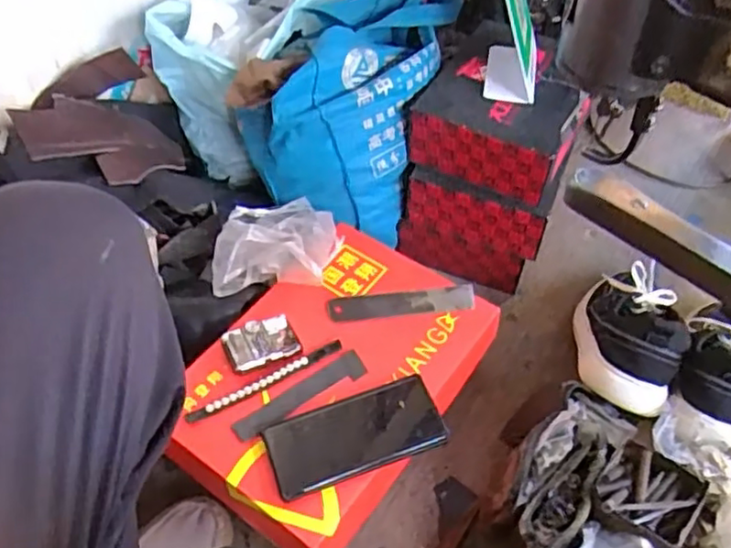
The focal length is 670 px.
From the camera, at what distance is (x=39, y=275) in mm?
370

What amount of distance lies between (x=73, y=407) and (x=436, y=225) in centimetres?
52.4

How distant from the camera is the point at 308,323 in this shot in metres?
0.686

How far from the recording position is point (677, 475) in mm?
596

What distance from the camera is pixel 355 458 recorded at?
1.969ft

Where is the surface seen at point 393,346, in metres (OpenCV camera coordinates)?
(0.028, 0.073, 0.667)

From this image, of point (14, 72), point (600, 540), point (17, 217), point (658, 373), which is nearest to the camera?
point (17, 217)

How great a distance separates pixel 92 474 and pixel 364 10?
61.4 cm

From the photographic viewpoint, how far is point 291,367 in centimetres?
65.1

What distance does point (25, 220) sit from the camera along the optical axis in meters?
0.379

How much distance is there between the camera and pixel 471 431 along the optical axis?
74.9 centimetres

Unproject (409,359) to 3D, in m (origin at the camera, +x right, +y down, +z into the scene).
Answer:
(0.043, 0.084, 0.659)

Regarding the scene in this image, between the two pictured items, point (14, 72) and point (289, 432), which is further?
point (14, 72)

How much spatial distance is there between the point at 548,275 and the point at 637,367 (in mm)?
250

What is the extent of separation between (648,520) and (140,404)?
0.437m

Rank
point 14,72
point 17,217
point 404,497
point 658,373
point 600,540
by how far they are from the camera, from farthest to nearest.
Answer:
1. point 14,72
2. point 404,497
3. point 658,373
4. point 600,540
5. point 17,217

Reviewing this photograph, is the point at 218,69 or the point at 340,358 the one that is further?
the point at 218,69

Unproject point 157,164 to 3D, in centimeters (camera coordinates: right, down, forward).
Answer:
(-22.9, -12.0, 73.5)

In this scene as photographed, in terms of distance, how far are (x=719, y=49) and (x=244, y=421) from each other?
0.488m

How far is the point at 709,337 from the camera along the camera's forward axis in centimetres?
67.3

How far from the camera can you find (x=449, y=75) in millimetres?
768

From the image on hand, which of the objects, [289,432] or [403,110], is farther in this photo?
[403,110]

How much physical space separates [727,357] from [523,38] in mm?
375
